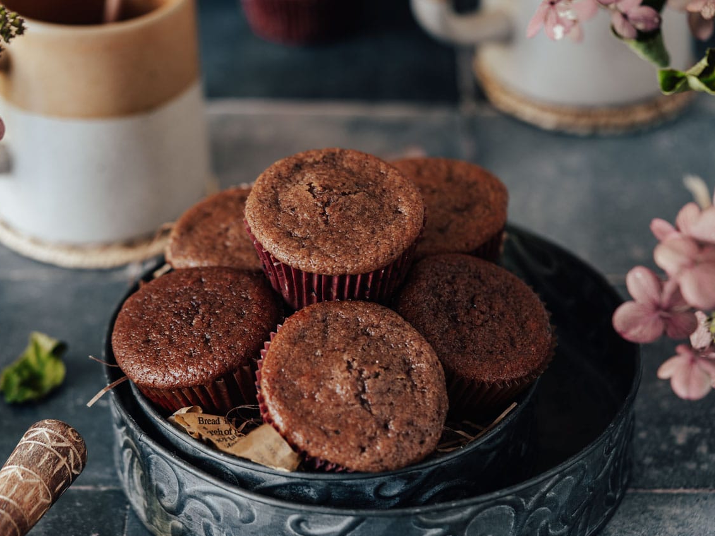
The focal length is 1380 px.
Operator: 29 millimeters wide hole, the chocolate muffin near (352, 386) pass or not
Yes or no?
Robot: No
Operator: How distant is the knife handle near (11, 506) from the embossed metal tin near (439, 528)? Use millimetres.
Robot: 152
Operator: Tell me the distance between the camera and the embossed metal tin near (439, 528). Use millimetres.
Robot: 492
